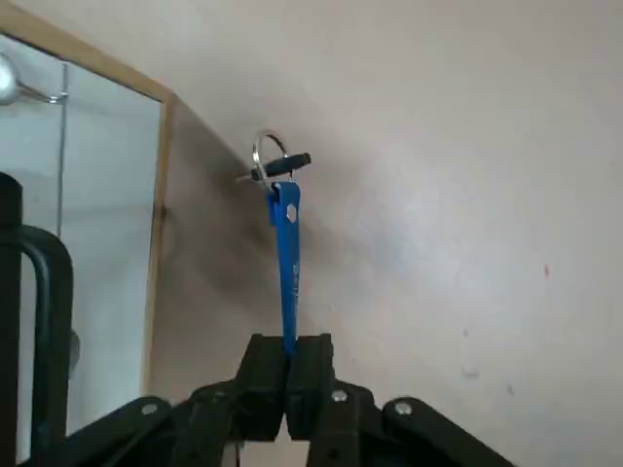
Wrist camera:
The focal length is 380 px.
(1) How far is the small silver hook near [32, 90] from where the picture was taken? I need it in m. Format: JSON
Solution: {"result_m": 0.160}
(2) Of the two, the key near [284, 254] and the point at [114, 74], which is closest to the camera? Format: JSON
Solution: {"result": "key near [284, 254]"}
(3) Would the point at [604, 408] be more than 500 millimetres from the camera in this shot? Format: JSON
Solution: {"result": false}
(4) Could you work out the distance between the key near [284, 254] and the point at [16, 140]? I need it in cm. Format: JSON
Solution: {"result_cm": 12.8}
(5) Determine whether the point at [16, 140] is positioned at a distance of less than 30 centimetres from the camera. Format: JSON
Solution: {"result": true}
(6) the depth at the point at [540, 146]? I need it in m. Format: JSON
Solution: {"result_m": 0.279}
